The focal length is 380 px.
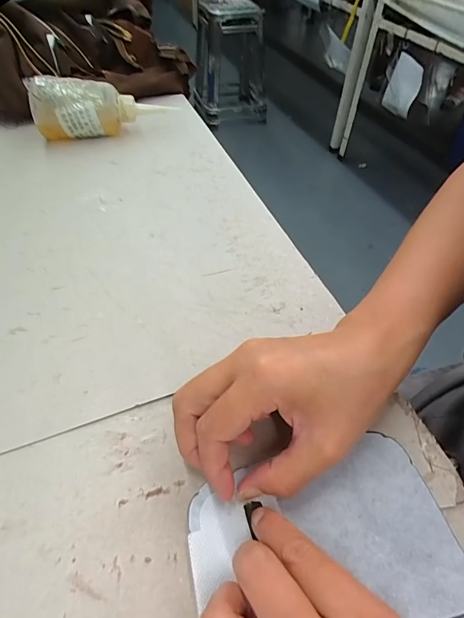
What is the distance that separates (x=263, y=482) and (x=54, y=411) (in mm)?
140

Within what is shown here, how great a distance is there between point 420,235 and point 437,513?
0.594 feet

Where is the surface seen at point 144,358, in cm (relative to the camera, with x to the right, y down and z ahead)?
(-6.1, 3.4, 27.0)

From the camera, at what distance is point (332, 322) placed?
0.946ft

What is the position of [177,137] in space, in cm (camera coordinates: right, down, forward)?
(-6.7, -21.2, 47.4)

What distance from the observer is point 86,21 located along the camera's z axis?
0.536 meters

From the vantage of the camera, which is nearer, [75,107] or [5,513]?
[5,513]

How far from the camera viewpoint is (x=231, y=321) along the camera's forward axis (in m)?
0.290

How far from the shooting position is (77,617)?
18.1 cm

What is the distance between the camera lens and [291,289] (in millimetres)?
313

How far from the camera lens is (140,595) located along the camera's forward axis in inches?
7.39

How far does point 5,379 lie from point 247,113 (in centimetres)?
204.4

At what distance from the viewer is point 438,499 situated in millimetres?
210

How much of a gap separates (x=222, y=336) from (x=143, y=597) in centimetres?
15.6

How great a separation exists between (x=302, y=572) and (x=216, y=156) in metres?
0.402

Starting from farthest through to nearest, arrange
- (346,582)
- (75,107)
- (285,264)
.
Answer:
1. (75,107)
2. (285,264)
3. (346,582)

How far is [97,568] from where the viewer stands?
194 millimetres

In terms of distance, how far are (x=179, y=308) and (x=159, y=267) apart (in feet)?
0.163

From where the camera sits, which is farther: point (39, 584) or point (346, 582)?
point (39, 584)

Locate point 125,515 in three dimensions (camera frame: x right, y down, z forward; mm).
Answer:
(-58, 113, 210)

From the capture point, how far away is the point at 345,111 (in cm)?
168.4

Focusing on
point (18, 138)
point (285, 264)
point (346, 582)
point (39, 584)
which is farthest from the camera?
point (18, 138)
